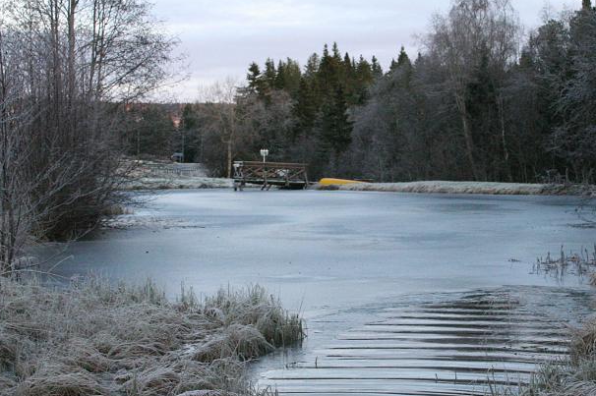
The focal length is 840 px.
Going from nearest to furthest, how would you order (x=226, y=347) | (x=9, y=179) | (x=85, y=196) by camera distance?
(x=226, y=347)
(x=9, y=179)
(x=85, y=196)

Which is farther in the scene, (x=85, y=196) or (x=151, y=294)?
(x=85, y=196)

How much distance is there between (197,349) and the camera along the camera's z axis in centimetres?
695

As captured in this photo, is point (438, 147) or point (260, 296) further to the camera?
point (438, 147)

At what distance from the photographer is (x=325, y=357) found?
713 cm

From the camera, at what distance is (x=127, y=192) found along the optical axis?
22.3m

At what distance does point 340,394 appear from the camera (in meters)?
5.94

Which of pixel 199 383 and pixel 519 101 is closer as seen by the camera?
pixel 199 383

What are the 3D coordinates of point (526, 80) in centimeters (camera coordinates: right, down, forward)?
(1193, -617, 4298)

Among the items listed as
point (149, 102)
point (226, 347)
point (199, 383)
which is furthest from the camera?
point (149, 102)

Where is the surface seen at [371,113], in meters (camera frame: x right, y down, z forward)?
(5.06, -5.82, 57.42)

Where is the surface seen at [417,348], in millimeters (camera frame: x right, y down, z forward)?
(1057, 1332, 7304)

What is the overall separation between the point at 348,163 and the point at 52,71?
4530 cm

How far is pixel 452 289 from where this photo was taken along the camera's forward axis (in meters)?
10.7

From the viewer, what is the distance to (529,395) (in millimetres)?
5105

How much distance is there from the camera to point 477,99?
46.8 meters

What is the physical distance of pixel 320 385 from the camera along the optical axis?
6.22m

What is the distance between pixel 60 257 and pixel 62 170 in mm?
2301

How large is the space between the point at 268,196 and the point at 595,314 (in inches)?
1337

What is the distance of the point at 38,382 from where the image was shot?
19.3ft

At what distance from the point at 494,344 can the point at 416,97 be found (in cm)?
4571

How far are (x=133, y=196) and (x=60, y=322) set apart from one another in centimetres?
1724

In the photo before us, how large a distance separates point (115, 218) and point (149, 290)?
44.7 feet
